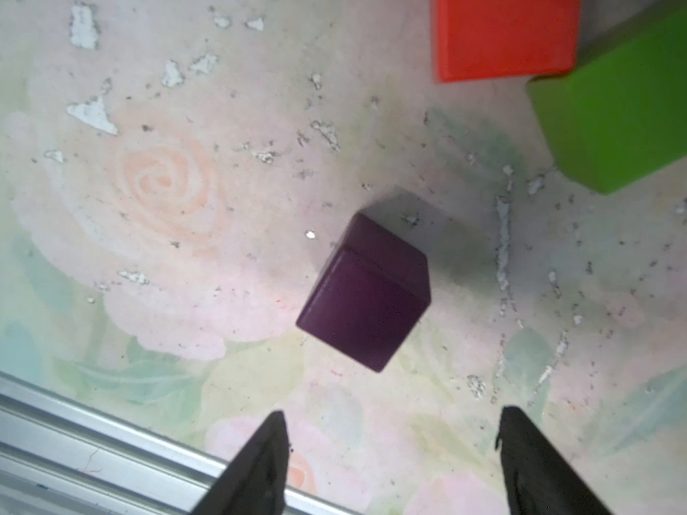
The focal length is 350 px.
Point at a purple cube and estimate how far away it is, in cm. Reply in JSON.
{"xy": [369, 299], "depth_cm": 9.6}
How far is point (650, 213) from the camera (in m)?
0.115
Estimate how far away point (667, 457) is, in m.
0.149
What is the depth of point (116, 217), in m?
0.124
